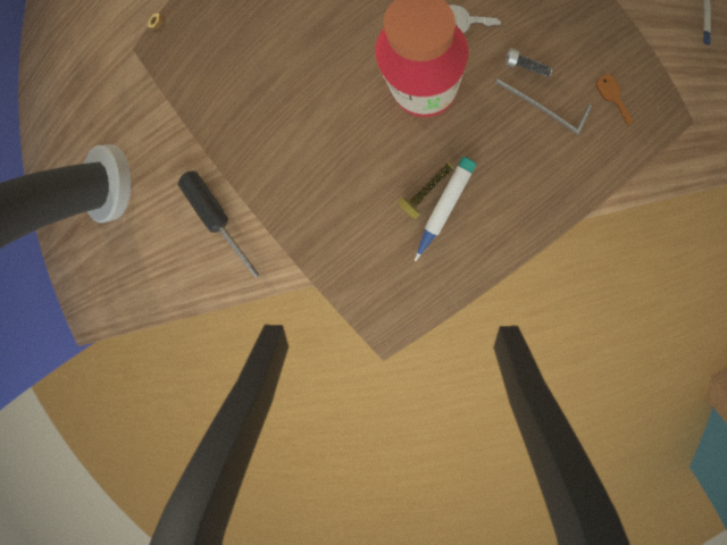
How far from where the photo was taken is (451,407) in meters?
1.11

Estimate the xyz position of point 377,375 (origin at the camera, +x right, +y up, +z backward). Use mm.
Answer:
(47, -363, -1126)

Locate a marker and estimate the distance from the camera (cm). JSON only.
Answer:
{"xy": [446, 202], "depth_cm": 23.2}

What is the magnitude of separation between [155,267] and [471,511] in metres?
1.75

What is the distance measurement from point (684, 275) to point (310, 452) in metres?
1.71

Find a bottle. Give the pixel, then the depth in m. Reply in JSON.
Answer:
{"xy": [423, 55], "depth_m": 0.116}

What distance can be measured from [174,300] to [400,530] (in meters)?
1.87

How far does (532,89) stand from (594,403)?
1301mm

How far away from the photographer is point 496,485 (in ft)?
4.00

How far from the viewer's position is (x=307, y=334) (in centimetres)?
112.8

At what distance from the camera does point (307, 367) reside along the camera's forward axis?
1174 mm

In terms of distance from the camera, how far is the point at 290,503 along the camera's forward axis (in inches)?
60.58

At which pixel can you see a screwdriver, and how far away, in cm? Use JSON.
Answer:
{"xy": [209, 211], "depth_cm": 26.3}

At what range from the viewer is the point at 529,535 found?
4.389 feet

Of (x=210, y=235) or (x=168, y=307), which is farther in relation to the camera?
(x=168, y=307)

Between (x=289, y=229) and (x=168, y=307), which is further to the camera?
(x=168, y=307)

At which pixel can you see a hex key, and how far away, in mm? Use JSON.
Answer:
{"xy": [546, 110], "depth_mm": 202}

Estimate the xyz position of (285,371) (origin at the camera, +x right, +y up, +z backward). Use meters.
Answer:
(-0.302, -0.378, -1.203)

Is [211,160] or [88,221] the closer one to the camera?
[211,160]

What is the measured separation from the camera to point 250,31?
8.92 inches

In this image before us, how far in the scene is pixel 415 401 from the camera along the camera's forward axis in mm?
1134

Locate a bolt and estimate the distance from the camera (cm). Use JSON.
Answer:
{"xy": [526, 63], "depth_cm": 18.8}
